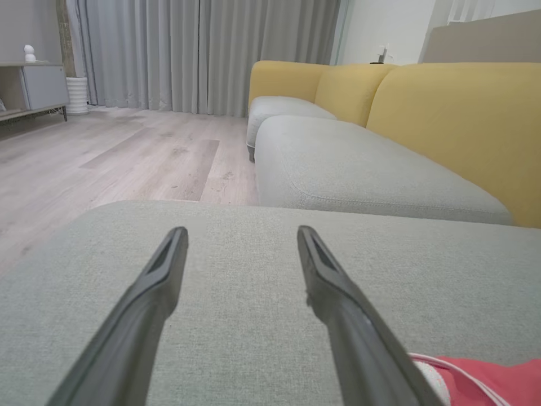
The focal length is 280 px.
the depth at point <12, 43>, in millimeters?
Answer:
2003 millimeters
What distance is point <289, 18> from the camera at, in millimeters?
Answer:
3259 millimeters
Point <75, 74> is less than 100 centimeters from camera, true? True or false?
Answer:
False
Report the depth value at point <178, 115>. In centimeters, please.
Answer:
323.9 centimeters
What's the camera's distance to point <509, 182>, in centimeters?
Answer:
76.0 centimeters
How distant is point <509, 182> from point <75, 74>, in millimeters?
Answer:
3487 millimeters
